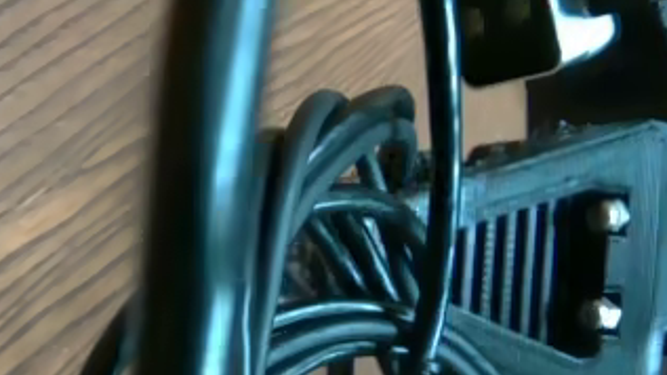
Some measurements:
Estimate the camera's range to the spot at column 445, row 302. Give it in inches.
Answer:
5.1 inches
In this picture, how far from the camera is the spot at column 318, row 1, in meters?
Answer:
0.441 meters
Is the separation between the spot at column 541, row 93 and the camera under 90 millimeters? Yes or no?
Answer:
No
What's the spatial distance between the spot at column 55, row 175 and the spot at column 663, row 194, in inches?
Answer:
7.0 inches
